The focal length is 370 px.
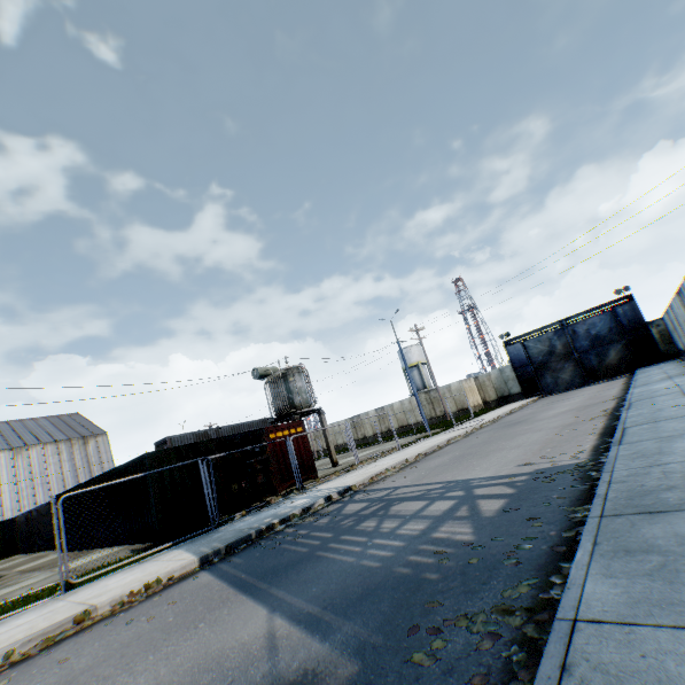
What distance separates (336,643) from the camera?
3335 mm

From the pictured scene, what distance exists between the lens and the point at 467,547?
4627 millimetres

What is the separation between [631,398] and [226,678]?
14609 millimetres

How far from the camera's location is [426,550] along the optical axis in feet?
16.3

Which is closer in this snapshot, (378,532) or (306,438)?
(378,532)

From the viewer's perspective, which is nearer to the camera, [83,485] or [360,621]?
[360,621]

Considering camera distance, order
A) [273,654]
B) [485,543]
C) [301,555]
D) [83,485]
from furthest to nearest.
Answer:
[83,485], [301,555], [485,543], [273,654]

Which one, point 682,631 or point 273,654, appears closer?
point 682,631

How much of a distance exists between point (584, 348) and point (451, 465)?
28.8 m

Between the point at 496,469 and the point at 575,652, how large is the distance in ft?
23.4

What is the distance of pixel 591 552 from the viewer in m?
3.20

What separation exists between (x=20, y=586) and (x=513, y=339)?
38.6m

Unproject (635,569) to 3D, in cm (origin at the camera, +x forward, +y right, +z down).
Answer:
(276, 223, 175)

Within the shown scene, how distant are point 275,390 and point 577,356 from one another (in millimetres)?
27778

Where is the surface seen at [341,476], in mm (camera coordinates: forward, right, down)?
(15566, -46, 5828)

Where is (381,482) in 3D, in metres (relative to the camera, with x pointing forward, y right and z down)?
(12.07, 1.30, 4.71)

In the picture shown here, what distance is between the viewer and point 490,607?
3.18m

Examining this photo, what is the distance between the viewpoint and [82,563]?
1248 centimetres

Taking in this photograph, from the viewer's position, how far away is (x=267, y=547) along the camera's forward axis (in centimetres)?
776

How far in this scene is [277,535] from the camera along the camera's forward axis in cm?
873

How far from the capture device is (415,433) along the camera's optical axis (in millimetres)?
33707

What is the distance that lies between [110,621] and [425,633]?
227 inches

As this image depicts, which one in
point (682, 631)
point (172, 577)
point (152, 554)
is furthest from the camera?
point (152, 554)
